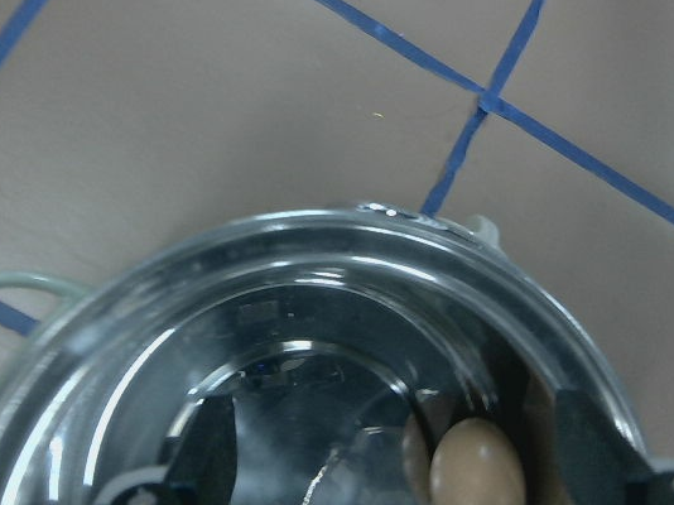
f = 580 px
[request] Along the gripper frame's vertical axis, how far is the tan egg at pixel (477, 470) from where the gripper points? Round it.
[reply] 3 in down
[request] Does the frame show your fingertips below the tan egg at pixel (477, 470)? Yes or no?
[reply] no
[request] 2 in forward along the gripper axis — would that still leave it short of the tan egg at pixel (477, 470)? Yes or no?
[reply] yes
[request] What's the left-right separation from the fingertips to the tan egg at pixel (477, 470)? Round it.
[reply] 2 in right
